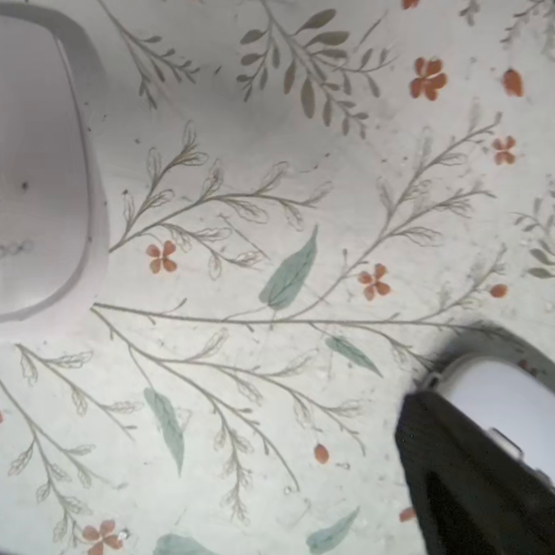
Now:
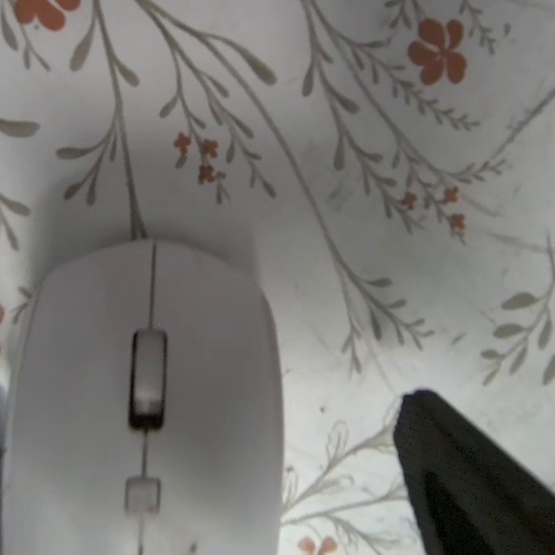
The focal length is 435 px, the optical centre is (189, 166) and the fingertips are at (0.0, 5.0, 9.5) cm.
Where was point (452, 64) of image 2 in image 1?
out of view
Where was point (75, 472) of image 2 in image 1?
out of view
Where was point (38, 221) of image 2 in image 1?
out of view
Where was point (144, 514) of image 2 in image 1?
out of view
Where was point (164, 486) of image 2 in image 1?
out of view
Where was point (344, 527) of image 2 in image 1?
[177, 230]
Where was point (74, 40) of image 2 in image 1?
out of view
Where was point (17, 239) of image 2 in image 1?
out of view
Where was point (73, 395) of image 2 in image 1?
out of view
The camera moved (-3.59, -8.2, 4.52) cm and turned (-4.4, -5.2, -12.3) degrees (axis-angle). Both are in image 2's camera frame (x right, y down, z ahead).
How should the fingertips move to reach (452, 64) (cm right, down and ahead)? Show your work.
Match in image 1: out of view, so can't triangulate
Depth ≈ 10.0 cm
Right of the camera ≈ 6.0 cm
Down from the camera ≈ -2.2 cm
Offset = (right, down, depth) − fingertips = (6.0, -2.2, 10.0) − (0.0, 5.0, 9.5) = (6.0, -7.2, 0.5) cm
Would the fingertips close on that exact spot? no
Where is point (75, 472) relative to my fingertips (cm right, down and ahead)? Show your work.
Match in image 1: out of view, so can't triangulate
Depth ≈ 8.1 cm
Right of the camera ≈ -2.1 cm
Down from the camera ≈ 5.4 cm
Offset = (right, down, depth) − fingertips = (-2.1, 5.4, 8.1) − (0.0, 5.0, 9.5) = (-2.1, 0.4, -1.4) cm
Would the fingertips close on that exact spot? maybe
